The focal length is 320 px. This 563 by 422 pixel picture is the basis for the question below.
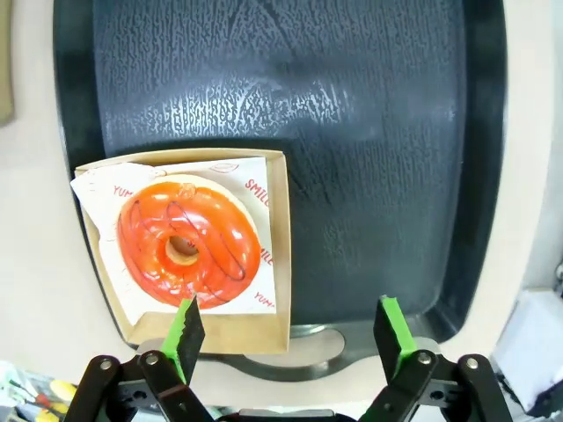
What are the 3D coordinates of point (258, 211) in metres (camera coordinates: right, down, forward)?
(-0.014, -0.004, 0.186)

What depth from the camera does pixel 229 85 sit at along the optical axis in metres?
0.181

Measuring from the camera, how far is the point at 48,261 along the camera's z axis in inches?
9.48

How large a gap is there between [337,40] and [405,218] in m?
0.129

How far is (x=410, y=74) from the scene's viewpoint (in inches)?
7.00

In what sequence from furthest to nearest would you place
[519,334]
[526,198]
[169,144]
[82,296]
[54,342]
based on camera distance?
[519,334] > [54,342] > [82,296] > [526,198] > [169,144]

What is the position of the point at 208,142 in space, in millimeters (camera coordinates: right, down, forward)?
(-46, -48, 195)

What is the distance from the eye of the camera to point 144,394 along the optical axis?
8.8 cm

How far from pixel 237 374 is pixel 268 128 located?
0.762 feet

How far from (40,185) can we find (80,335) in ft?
0.543

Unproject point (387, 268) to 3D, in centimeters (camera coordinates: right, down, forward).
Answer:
(8.0, 3.8, 23.2)

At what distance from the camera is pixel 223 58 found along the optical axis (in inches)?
6.87

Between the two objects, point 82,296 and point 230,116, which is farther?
point 82,296

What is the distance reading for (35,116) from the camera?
0.189 m

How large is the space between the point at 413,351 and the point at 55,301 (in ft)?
1.058

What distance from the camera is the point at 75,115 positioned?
0.171m

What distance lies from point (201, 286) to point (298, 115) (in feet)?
0.399

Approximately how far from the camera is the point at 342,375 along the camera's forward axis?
288 mm

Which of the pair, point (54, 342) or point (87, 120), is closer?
point (87, 120)

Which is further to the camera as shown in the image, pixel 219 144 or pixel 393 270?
pixel 393 270

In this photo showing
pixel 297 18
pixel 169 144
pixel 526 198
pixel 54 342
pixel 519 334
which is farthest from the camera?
pixel 519 334

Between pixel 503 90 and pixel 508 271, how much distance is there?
0.565 ft

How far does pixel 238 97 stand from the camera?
18.4 cm
